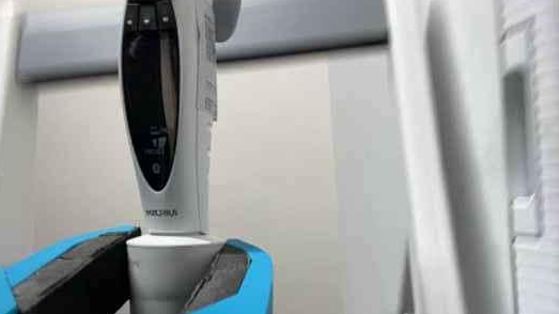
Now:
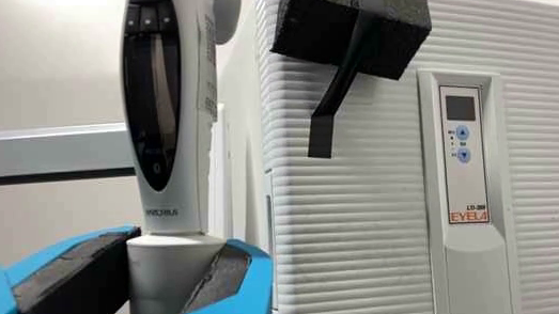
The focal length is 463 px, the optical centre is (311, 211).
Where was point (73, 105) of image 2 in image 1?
hidden
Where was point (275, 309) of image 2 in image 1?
[538, 231]
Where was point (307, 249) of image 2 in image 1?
out of view
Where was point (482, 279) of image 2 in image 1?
out of view
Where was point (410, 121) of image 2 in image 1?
out of view
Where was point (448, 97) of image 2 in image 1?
out of view
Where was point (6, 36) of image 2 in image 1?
out of view
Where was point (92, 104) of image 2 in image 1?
hidden
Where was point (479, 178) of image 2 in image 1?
out of view
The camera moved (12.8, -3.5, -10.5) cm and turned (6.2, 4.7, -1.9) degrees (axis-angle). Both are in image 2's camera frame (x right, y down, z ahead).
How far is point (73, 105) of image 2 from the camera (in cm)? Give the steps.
Match in image 1: hidden, so can't triangulate
Estimated depth: about 111.6 cm
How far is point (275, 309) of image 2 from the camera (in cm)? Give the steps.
Match in image 1: (538, 231)
Lens distortion: small
With the camera's turn undone = (538, 231) rotated by (-6.2, -4.7, 1.9) degrees = (493, 287)
Shift in x = 493 - 275 = 218 px
Pixels from centre = 493 - 311 = 182 px
Depth = (focal length * move right - pixels from centre * move ahead) / shift = (463 * 12.8 - 182 * (-10.5)) / 218 = (5926.4 - (-1911)) / 218 = 7837.4 / 218 = 36.0 cm
